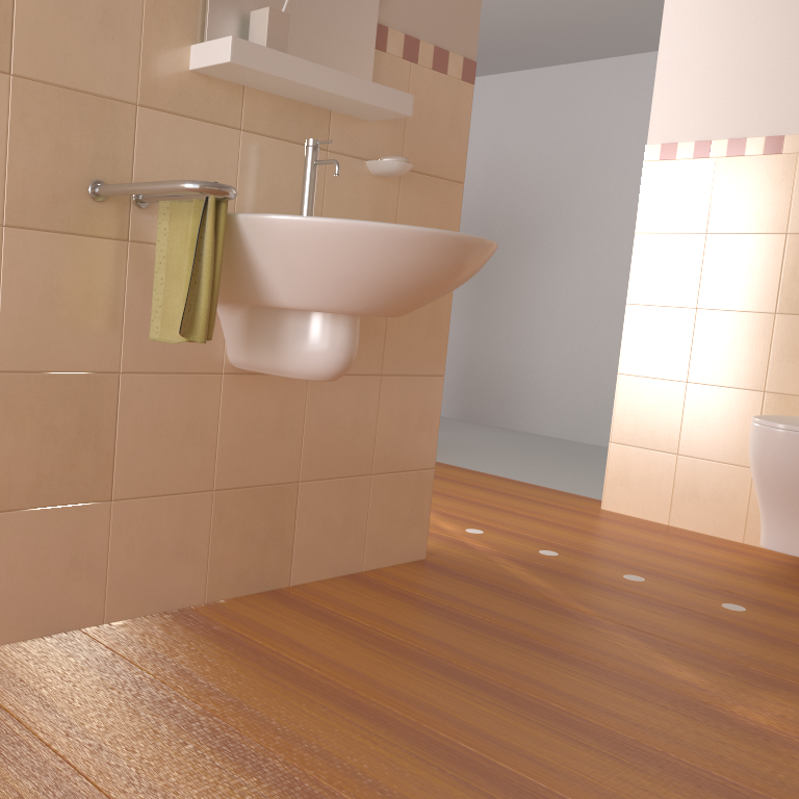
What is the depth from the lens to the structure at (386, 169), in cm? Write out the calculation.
Edge pixels: (367, 167), (412, 167)
Actual span parallel to the image plane ≈ 11.2 cm
Span in pixels = 412 - 367 = 45 px
Focal length ≈ 920 px
Distance from the camera = focal length * actual span / span in pixels = 920 * 11.2 / 45 = 229.0 cm
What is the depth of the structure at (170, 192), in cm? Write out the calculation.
Edge pixels: (89, 194), (236, 195)
Actual span parallel to the image plane ≈ 27.4 cm
Span in pixels = sqrt((236 - 89)^2 + (195 - 194)^2) = 147 px
Distance from the camera = focal length * actual span / span in pixels = 920 * 27.4 / 147 = 171.5 cm
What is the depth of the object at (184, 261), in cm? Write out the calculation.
Edge pixels: (194, 199), (184, 342)
Actual span parallel to the image plane ≈ 27.3 cm
Span in pixels = sqrt((194 - 184)^2 + (342 - 199)^2) = 143 px
Distance from the camera = focal length * actual span / span in pixels = 920 * 27.3 / 143 = 175.6 cm
